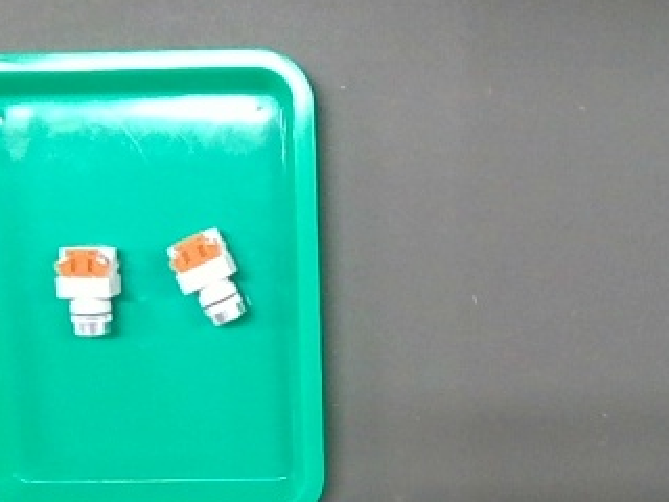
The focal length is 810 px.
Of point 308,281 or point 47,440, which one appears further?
point 47,440

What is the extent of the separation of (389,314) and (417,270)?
1.47 inches

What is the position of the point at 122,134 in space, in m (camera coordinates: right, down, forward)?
(-0.149, -0.080, 0.590)

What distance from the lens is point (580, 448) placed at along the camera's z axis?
1.938 ft

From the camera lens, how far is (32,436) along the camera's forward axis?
606 mm

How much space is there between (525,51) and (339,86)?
0.131 m

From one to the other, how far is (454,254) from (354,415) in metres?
0.140

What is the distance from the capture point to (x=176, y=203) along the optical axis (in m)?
0.591

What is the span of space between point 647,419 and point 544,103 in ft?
0.799

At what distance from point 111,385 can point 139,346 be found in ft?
0.122

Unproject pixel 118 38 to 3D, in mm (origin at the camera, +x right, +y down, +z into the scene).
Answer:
(-149, -145, 586)

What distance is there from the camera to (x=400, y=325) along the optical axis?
591mm

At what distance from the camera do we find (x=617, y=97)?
57.4cm

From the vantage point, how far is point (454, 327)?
58.9 centimetres

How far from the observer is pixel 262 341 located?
1.951 feet

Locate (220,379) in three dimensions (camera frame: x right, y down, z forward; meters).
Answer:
(-0.084, 0.096, 0.598)

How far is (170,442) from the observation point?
60.2cm

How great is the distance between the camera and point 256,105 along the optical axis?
1.917ft

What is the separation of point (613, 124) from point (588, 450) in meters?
0.238
